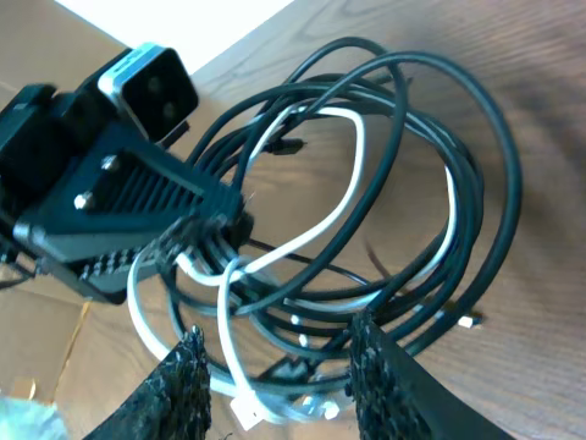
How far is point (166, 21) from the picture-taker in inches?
31.26

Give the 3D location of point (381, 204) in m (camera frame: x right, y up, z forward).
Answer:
(0.073, 0.013, 0.334)

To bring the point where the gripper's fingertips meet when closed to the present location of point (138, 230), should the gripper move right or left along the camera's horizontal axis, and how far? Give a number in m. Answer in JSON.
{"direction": "left", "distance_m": 0.052}

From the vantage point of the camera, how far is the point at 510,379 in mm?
218

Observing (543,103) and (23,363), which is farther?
(23,363)

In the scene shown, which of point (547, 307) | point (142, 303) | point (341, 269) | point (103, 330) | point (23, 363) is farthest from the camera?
point (23, 363)

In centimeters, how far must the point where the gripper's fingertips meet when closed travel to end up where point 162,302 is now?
52.7

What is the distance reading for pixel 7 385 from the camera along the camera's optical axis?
77.1 cm

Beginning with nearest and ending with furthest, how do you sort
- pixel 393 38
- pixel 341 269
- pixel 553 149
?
1. pixel 553 149
2. pixel 341 269
3. pixel 393 38

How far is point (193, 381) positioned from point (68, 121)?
0.128 meters

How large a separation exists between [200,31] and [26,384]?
0.823 metres

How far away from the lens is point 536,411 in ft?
0.673

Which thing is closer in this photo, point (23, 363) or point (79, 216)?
point (79, 216)

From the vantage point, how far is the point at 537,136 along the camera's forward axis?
0.259 meters

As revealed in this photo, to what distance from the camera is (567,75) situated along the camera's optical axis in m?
0.260

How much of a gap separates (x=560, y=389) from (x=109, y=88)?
26.8cm

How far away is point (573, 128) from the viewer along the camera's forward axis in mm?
245

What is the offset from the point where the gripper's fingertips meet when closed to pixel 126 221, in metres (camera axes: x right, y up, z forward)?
(-0.059, 0.034, 0.057)

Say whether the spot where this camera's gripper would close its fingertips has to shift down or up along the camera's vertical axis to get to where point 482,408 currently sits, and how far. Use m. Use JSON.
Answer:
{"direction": "down", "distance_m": 0.068}

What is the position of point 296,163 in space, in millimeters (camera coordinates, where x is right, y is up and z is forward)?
(3, 65, 453)

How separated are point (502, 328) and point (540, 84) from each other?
162mm

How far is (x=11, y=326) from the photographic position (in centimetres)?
77.5

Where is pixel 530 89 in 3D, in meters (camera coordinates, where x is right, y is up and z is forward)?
(0.159, 0.087, 0.275)

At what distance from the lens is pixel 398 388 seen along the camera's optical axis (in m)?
0.067

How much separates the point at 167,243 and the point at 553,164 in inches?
9.01

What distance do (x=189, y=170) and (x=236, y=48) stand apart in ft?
2.267

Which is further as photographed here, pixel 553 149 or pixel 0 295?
pixel 0 295
